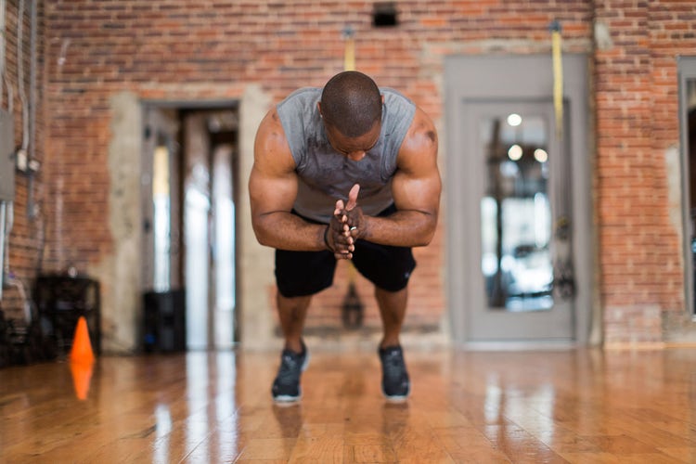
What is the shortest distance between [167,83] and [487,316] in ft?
10.1

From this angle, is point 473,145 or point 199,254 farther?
point 199,254

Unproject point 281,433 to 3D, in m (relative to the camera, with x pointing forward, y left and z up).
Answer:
(2.06, 0.18, -0.54)

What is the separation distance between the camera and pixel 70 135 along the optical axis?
593 centimetres

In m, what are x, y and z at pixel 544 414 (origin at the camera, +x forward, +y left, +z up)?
(2.35, -0.60, -0.56)

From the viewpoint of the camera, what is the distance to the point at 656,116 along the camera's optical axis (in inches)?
230

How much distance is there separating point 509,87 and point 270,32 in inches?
74.8

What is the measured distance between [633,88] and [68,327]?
4.48m

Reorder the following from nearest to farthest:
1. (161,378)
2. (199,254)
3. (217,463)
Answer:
(217,463)
(161,378)
(199,254)

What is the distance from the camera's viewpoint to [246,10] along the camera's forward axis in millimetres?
5941

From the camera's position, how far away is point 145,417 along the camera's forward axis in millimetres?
2416

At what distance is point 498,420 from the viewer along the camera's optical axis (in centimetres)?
224

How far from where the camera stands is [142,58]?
594 cm

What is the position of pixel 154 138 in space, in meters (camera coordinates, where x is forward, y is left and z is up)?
(6.30, 1.58, 0.76)

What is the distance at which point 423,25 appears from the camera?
19.5 ft

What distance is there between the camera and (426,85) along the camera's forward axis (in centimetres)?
592

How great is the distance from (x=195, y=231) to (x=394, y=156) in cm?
784

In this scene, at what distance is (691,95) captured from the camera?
5922mm

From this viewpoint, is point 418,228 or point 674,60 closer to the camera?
point 418,228

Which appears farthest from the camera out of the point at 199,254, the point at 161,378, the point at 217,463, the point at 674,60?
the point at 199,254

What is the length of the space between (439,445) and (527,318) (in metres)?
4.29

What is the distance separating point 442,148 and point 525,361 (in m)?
2.07

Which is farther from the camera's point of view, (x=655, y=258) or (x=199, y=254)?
(x=199, y=254)
